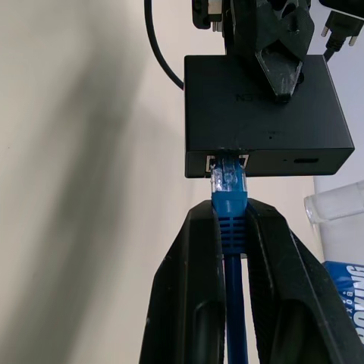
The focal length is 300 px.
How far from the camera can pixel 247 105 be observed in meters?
0.105

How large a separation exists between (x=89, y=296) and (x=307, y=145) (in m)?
0.124

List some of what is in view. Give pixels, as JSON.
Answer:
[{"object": "blue Ethernet cable", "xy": [230, 227]}]

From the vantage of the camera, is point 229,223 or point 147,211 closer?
point 229,223

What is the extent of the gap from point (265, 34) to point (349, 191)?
0.553 metres

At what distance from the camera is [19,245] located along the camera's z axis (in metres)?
0.133

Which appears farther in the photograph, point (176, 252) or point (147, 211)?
point (147, 211)

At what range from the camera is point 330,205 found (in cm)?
58.2

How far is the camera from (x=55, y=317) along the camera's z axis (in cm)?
13.6

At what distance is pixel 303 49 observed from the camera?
108 mm

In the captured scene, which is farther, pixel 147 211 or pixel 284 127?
pixel 147 211

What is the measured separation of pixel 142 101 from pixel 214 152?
159 mm

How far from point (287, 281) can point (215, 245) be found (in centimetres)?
1.7

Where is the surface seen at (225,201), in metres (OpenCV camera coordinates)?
(0.013, 0.006, 0.091)

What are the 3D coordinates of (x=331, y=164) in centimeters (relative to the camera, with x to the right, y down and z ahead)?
(5.4, -0.6, 10.6)

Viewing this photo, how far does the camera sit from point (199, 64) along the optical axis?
11.6 centimetres

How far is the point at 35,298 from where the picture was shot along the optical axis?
13.2 cm

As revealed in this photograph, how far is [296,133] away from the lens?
9.9 cm
